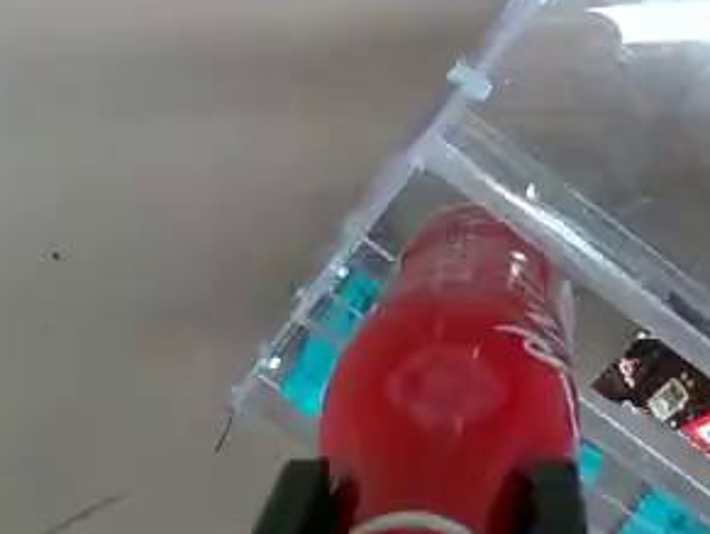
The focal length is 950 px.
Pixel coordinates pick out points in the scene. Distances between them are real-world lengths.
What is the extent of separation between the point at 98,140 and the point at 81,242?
42 mm

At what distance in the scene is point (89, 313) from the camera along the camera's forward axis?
0.40 meters

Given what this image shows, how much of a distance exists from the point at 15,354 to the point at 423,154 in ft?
0.88

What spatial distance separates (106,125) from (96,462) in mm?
142

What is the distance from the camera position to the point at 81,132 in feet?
1.26

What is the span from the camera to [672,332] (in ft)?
0.68

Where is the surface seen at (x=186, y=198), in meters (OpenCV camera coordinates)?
(-0.065, -0.028, 0.385)

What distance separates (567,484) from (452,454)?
0.059 feet

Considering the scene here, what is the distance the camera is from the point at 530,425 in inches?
6.17

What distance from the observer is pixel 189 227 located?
38.8cm

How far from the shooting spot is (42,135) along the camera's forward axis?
38.8 cm

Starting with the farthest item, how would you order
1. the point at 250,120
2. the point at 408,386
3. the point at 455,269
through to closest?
1. the point at 250,120
2. the point at 455,269
3. the point at 408,386

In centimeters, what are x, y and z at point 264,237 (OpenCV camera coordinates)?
(-3.5, -1.2, 38.3)

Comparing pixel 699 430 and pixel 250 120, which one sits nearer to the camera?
pixel 699 430

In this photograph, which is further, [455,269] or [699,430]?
[699,430]

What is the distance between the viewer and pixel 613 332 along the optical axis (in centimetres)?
28.0

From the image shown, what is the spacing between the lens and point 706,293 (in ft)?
0.72
